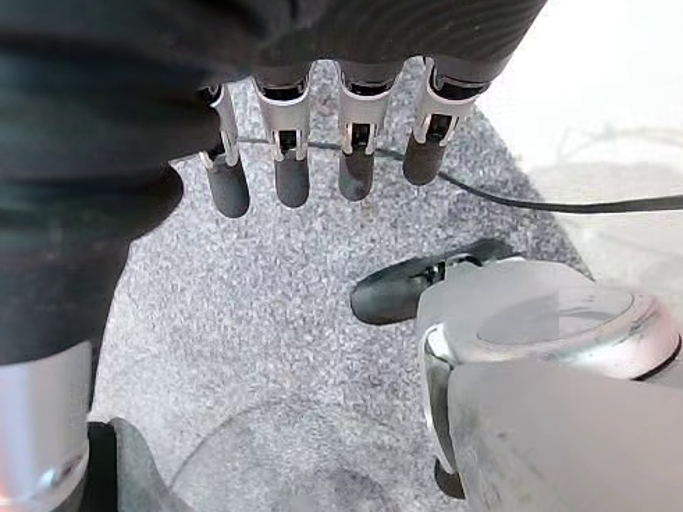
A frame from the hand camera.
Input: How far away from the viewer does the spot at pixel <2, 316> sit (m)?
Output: 0.047 m
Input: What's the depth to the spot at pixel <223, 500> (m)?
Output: 0.652 m
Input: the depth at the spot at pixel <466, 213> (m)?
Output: 0.554 m
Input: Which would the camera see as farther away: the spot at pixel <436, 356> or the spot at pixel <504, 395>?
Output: The spot at pixel <436, 356>
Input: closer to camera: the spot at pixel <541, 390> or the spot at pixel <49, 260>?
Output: The spot at pixel <49, 260>
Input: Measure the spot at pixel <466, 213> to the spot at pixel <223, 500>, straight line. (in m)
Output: 0.558 m
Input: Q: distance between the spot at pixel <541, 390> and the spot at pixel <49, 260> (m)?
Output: 0.139 m
